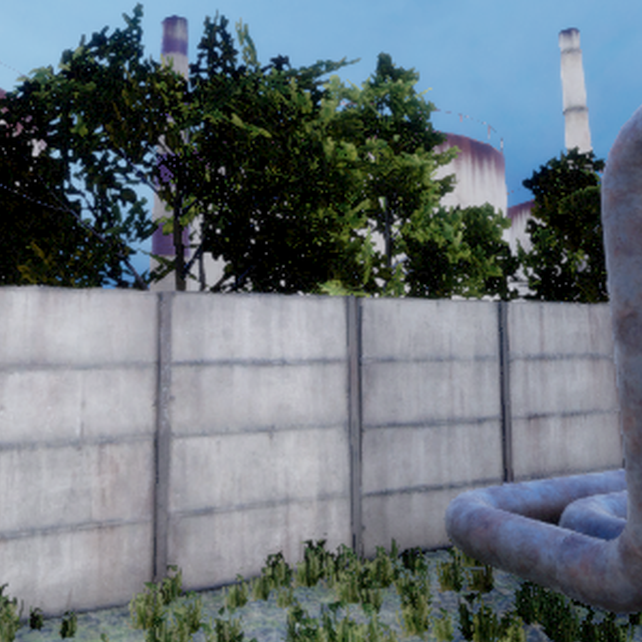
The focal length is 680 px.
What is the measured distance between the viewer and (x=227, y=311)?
9364 millimetres

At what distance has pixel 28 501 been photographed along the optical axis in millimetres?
8022

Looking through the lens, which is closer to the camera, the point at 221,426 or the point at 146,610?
the point at 146,610

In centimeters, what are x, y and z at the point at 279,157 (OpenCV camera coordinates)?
(-80, -309, 1248)

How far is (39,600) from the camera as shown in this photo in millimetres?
8096

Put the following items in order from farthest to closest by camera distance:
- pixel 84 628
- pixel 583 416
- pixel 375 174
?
1. pixel 375 174
2. pixel 583 416
3. pixel 84 628

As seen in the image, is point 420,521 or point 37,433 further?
point 420,521

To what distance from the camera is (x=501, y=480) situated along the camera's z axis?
11811 mm

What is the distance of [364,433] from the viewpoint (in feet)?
34.1

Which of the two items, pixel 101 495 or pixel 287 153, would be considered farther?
pixel 287 153

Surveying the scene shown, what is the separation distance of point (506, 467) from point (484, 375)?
1487mm

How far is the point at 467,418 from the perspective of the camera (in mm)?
11429

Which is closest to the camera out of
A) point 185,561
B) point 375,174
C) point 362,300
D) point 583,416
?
point 185,561

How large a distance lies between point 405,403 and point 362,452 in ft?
3.34

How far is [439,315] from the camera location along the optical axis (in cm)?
1111

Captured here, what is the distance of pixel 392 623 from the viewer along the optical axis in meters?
8.39

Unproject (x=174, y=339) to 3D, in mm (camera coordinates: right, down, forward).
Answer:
(-1940, 201, 8959)

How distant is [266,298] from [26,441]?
3580mm

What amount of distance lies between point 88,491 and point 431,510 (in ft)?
17.1

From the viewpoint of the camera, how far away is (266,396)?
965 cm

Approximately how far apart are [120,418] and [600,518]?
549 cm

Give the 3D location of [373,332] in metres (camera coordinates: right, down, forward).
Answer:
(0.74, 0.11, 10.45)

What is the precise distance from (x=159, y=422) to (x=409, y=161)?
1105 centimetres
